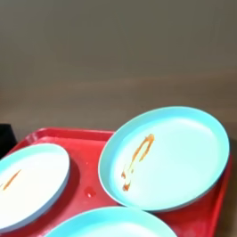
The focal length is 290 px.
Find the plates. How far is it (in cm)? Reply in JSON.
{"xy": [168, 155], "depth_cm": 41.6}
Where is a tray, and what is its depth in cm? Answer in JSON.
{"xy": [208, 217], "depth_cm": 32.1}
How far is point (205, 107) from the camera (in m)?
0.511
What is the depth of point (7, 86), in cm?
96.7
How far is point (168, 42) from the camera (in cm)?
61.6
